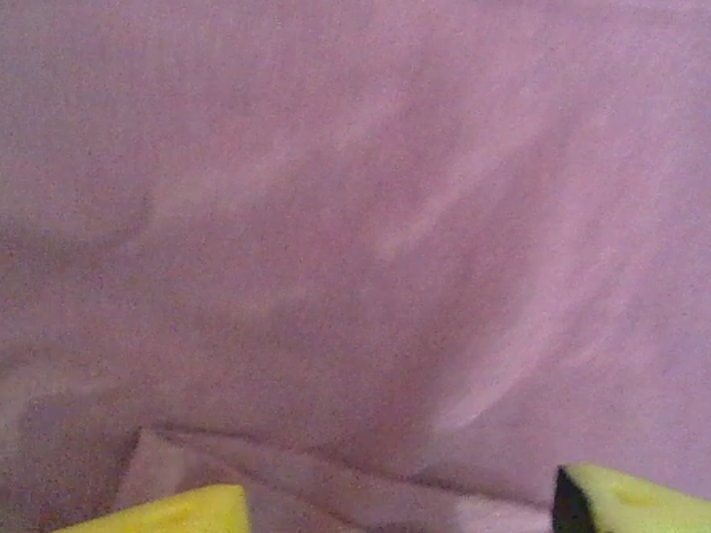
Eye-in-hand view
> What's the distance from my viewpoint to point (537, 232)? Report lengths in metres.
0.119 m.
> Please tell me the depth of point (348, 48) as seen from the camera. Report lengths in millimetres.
106 mm.
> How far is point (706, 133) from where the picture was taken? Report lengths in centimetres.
12.7 cm.
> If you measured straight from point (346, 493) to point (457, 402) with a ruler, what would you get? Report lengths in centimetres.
2.6 cm.
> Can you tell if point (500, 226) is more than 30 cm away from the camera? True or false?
False.
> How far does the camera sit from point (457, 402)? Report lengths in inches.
4.6 in.
